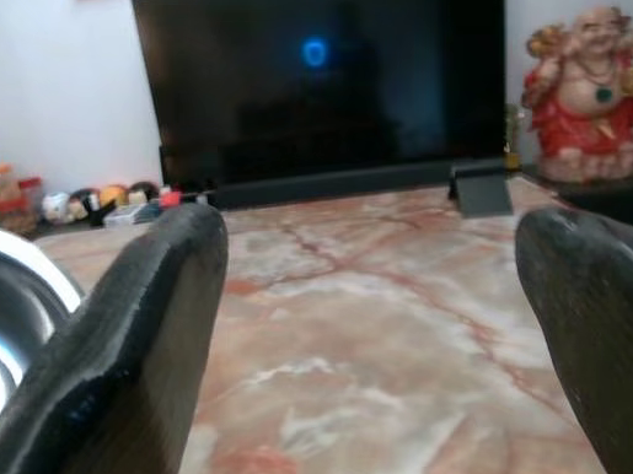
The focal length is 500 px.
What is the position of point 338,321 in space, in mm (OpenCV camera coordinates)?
(18, 72, 427)

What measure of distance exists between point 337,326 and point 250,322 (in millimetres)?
81

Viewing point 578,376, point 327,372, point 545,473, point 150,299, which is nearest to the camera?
point 150,299

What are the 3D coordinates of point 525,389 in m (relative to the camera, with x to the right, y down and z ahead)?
(0.128, 0.094, 0.311)

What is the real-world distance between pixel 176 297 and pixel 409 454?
23.9 cm

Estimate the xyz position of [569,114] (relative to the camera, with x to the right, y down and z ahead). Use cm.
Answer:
(69.7, -33.8, 140.6)

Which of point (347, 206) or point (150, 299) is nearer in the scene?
point (150, 299)

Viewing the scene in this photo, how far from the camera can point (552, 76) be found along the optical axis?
137.1 cm

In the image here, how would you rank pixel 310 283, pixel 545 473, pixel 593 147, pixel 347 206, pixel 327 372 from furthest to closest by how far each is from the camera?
pixel 593 147 → pixel 347 206 → pixel 310 283 → pixel 327 372 → pixel 545 473

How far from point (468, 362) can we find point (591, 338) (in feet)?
0.93

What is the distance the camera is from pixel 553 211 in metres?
0.09

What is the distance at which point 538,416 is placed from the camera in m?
0.29

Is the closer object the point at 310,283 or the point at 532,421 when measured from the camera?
the point at 532,421

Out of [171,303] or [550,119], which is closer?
[171,303]

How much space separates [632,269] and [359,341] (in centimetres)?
32.8

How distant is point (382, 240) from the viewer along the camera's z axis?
622 mm

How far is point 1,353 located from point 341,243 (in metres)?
0.46

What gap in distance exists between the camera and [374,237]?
2.072ft

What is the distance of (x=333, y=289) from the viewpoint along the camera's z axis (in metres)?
0.49

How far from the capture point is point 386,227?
66.6 cm

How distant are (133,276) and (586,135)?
1567 mm

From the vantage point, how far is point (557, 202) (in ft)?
2.29

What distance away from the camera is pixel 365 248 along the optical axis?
0.60 metres
